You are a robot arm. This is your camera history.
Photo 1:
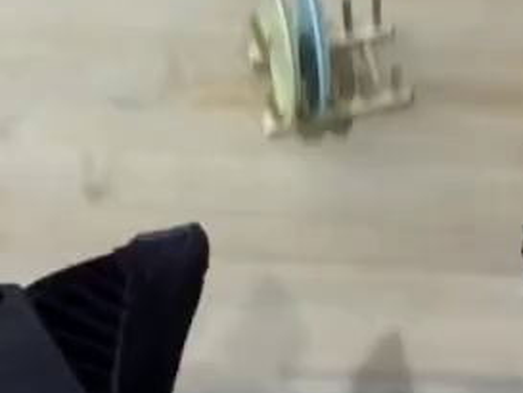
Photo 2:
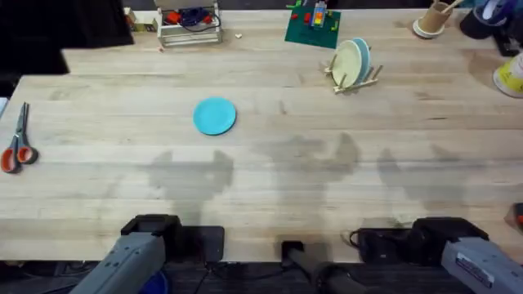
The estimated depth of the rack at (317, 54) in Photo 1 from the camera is 50 cm.
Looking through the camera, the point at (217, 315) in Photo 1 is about 56 cm away.
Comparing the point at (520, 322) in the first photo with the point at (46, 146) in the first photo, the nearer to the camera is the point at (520, 322) in the first photo.
